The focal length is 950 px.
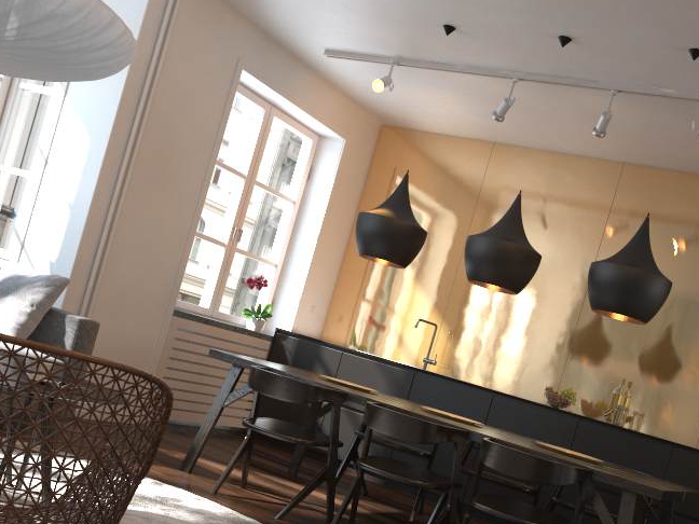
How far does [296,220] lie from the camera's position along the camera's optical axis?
26.0 ft

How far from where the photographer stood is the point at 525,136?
729 cm

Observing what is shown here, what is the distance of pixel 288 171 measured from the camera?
182 feet

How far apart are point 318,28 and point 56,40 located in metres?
3.56

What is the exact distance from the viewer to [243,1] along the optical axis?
6238 mm

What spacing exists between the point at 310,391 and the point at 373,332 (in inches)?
132

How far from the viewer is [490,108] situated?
6866 millimetres

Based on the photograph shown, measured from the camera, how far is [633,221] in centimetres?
703

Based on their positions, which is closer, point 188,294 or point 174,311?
point 174,311

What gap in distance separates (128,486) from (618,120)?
15.9 feet

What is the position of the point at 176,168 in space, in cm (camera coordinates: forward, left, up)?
(628, 111, 59)

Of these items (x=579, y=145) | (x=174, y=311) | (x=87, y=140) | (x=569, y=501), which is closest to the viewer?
(x=569, y=501)

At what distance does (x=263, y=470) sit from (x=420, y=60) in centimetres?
280

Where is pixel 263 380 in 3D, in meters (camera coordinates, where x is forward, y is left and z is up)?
(4.64, 0.42, -0.58)

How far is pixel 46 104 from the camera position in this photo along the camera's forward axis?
51.4 m

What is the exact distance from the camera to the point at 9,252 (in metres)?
5.98

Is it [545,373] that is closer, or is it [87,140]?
[87,140]

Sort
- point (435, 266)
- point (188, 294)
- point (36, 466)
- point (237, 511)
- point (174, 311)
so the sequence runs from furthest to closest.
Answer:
point (188, 294) > point (435, 266) > point (174, 311) > point (237, 511) > point (36, 466)

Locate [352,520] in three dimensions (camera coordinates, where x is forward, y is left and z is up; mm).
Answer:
(4687, -11, -1295)

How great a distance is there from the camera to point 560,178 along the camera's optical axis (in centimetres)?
739

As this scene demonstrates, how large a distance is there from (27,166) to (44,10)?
50.8 m

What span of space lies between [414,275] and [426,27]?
8.45 feet

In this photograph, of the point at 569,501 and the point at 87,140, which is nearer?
the point at 569,501
